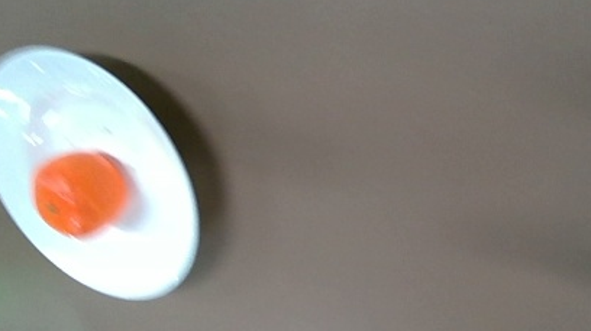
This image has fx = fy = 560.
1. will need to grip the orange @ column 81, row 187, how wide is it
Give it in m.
About 0.074 m
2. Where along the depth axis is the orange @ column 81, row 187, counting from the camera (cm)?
About 44.2 cm
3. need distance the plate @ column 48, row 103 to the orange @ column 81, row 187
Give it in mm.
About 84 mm
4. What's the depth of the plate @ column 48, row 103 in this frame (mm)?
About 465 mm
